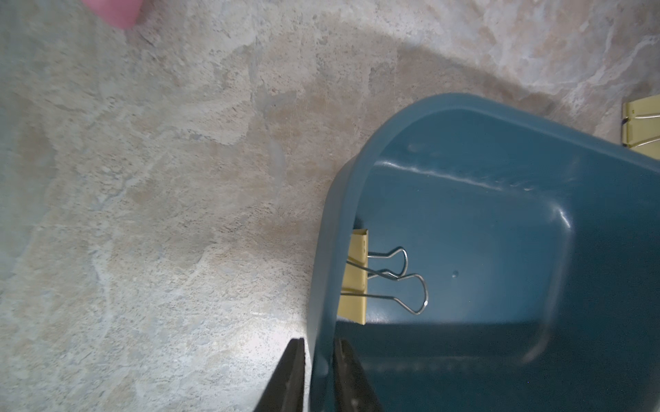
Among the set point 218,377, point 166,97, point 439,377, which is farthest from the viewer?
point 439,377

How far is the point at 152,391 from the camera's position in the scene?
0.423 ft

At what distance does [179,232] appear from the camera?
0.404 ft

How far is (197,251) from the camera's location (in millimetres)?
126

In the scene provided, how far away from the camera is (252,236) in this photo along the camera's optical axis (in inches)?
5.22

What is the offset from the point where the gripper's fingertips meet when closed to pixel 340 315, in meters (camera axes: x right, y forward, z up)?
(0.009, 0.045, -0.009)

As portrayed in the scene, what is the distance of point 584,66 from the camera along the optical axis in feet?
0.588

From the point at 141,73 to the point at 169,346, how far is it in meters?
0.133

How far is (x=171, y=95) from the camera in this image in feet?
0.377

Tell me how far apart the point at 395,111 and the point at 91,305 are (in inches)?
7.70

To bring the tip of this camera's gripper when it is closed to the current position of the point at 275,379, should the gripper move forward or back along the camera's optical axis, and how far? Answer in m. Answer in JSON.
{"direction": "back", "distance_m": 0.021}

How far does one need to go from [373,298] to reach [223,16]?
17.1 cm

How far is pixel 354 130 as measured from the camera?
0.141 m

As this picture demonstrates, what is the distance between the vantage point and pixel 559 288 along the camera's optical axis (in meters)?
0.195

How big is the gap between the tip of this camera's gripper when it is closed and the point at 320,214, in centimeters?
6.6

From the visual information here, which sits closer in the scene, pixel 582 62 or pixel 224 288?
pixel 224 288

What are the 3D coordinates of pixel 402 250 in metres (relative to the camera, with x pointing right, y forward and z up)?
(0.052, 0.154, -0.025)

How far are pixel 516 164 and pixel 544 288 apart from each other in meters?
0.116

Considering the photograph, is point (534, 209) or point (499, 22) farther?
point (534, 209)

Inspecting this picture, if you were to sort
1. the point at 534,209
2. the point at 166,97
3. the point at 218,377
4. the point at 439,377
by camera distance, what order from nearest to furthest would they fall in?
the point at 166,97 < the point at 218,377 < the point at 439,377 < the point at 534,209

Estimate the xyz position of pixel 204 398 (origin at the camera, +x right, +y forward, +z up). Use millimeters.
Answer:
(-71, 136, -104)

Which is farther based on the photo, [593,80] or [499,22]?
[593,80]

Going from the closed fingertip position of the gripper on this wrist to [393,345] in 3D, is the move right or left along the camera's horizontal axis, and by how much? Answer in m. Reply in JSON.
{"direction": "right", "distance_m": 0.047}

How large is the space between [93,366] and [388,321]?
6.60 inches

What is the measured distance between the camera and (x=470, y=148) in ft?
0.426

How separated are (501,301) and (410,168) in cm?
13.0

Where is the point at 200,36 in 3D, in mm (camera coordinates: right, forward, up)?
(-61, 115, 81)
